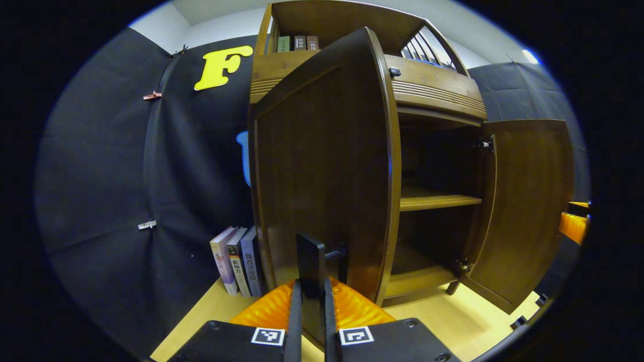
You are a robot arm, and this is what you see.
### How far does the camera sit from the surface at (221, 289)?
approx. 0.515 m

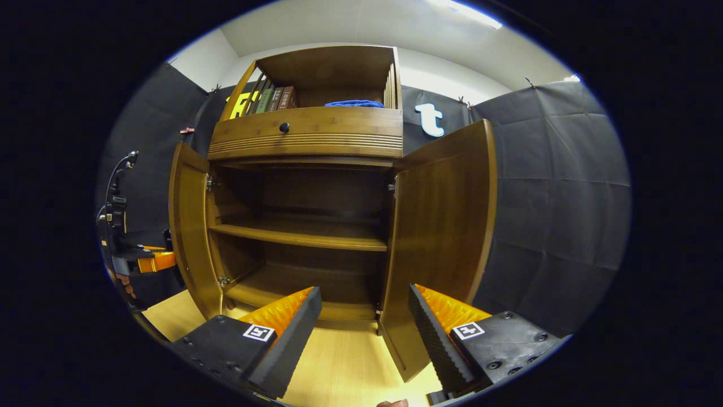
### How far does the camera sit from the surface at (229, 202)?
approx. 0.488 m

